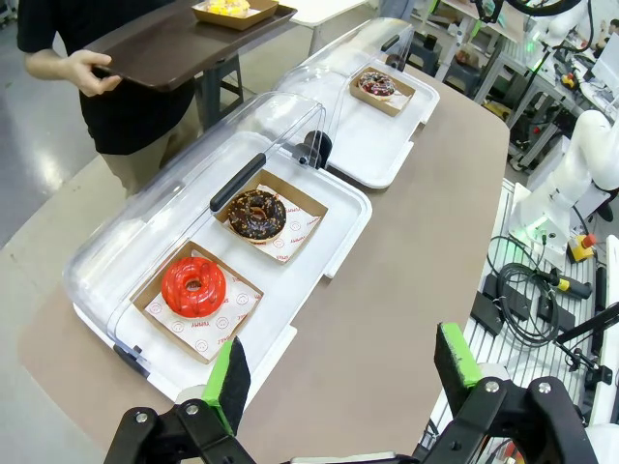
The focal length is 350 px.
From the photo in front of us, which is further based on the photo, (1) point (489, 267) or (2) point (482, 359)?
(1) point (489, 267)

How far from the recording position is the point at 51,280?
1.277 meters

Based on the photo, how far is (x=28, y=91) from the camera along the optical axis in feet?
5.952

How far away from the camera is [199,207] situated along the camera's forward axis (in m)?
0.352

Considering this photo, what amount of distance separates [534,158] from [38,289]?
3252 millimetres

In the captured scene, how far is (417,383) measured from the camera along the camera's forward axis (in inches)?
19.27

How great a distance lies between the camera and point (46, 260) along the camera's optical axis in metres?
1.315

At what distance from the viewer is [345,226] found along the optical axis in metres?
0.597

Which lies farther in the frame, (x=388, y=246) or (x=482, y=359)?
(x=482, y=359)

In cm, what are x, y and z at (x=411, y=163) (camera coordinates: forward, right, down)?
(72.6, 22.4, -15.8)

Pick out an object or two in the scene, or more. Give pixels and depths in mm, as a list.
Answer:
- red donut (194, 286): 477 mm

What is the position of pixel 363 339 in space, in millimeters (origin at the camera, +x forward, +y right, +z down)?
(512, 83, 156)

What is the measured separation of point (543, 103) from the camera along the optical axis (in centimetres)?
220.8

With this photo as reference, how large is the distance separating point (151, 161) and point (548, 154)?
2374 millimetres

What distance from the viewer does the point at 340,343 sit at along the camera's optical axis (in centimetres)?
50.2

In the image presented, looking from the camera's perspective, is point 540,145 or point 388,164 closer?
point 388,164

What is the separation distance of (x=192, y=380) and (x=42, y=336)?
25.7cm

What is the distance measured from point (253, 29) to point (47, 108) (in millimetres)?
2046
